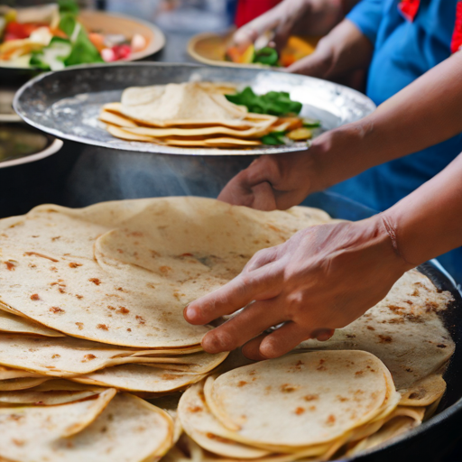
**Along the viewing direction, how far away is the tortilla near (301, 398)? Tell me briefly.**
About 65.5 cm.

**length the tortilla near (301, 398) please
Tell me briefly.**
Around 14.7 cm long.

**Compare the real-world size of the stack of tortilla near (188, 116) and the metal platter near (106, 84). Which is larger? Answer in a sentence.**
That would be the metal platter.

